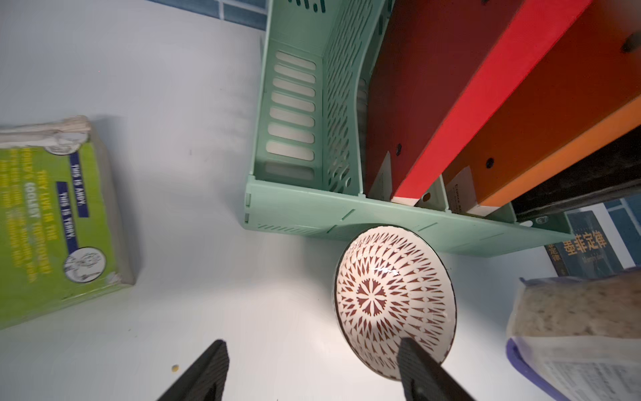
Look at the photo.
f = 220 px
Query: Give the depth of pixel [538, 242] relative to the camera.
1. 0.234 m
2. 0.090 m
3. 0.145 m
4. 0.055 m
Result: 1
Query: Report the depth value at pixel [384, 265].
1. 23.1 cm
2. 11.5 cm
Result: 1
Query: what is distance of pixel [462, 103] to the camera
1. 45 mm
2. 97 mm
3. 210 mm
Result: 2
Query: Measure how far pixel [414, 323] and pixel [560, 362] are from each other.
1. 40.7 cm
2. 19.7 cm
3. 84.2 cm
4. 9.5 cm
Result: 4
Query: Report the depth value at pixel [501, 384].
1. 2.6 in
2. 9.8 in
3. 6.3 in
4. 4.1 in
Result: 2
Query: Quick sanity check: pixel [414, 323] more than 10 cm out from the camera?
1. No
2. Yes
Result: 2
